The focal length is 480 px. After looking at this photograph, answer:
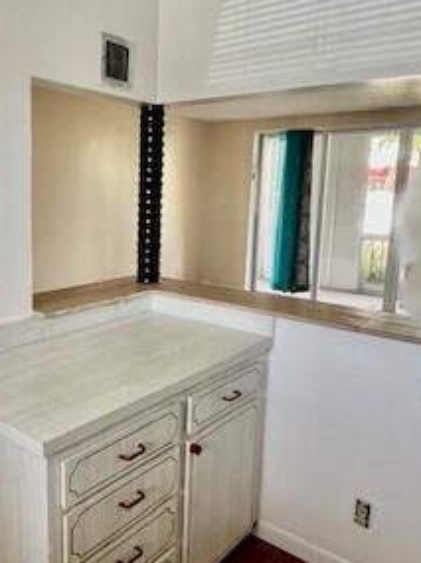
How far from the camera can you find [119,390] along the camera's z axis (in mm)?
1355

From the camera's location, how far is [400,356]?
1749mm

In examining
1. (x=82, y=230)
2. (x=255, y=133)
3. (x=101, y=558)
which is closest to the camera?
(x=101, y=558)

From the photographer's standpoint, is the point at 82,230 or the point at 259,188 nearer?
the point at 82,230

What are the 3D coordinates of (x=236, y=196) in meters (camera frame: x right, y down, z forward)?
(0.17, -0.75, 4.25)

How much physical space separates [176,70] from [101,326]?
3.84 feet

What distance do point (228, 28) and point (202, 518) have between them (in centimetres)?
185

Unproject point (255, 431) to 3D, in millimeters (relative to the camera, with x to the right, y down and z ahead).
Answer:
(149, 581, 1960)

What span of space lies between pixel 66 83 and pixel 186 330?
1.07m

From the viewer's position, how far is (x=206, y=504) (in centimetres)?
169

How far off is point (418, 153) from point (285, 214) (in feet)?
4.10

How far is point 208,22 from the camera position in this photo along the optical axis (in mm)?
1995

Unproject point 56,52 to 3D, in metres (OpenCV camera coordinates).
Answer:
(-0.56, -0.83, 1.63)

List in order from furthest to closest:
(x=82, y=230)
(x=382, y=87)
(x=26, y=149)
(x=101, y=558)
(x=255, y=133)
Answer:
1. (x=255, y=133)
2. (x=82, y=230)
3. (x=382, y=87)
4. (x=26, y=149)
5. (x=101, y=558)

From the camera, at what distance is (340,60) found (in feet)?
5.75

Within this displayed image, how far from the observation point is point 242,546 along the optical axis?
2012mm

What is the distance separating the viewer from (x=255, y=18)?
1.88 metres

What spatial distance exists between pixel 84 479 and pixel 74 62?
142 centimetres

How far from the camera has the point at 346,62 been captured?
68.8 inches

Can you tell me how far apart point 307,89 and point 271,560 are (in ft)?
5.94

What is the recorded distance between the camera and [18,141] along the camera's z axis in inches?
60.4

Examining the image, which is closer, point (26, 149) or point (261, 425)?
point (26, 149)
